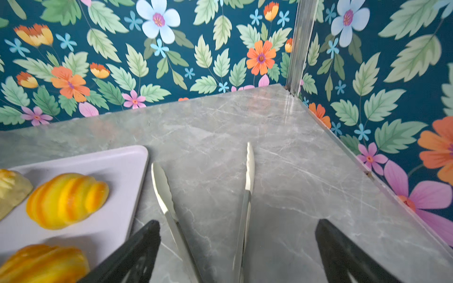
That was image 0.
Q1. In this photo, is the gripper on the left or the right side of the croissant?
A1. right

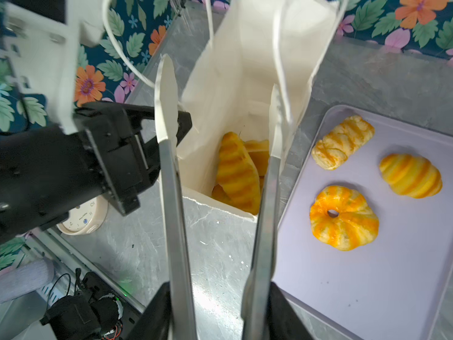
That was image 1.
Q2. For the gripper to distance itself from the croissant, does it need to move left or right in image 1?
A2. left

